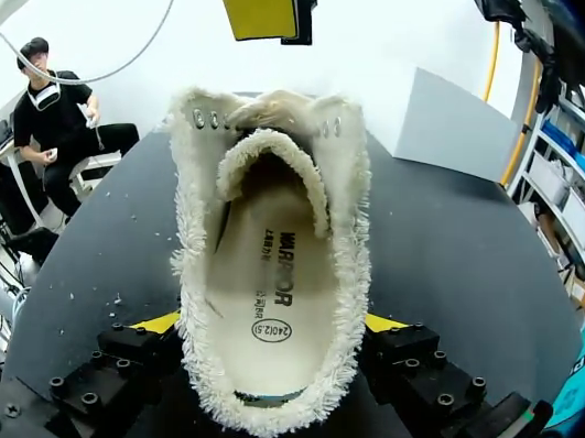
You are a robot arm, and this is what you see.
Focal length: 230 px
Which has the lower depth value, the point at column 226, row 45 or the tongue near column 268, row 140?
Should be the tongue near column 268, row 140.
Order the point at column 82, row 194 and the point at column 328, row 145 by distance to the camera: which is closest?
Looks like the point at column 328, row 145.
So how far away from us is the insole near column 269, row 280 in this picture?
I'd say 111 millimeters.
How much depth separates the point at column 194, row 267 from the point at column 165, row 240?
Around 73 millimeters, I think.
